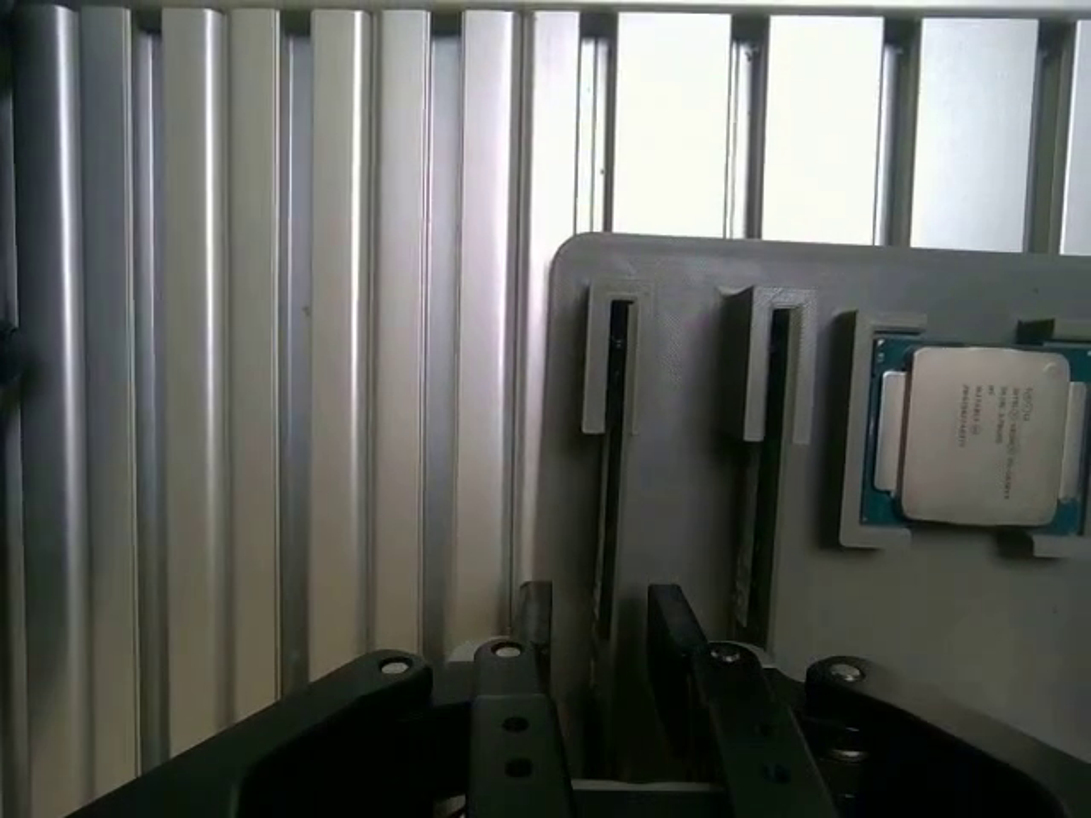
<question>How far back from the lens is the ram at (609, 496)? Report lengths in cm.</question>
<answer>16.7 cm</answer>
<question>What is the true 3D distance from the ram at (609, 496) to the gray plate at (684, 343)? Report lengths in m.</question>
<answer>0.044 m</answer>
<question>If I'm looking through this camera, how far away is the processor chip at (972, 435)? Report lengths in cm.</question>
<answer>15.7 cm</answer>
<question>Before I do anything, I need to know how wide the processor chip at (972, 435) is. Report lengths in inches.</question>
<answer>1.5 in</answer>
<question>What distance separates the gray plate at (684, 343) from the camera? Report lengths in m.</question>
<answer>0.172 m</answer>
